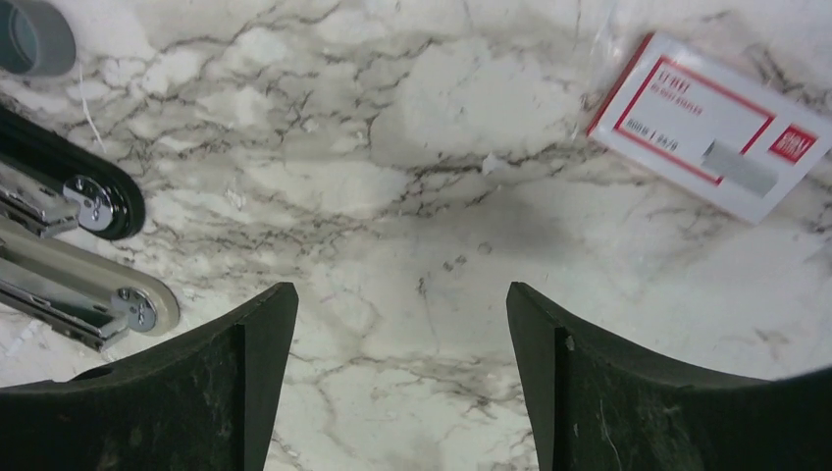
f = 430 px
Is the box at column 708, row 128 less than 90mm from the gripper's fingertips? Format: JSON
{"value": false}
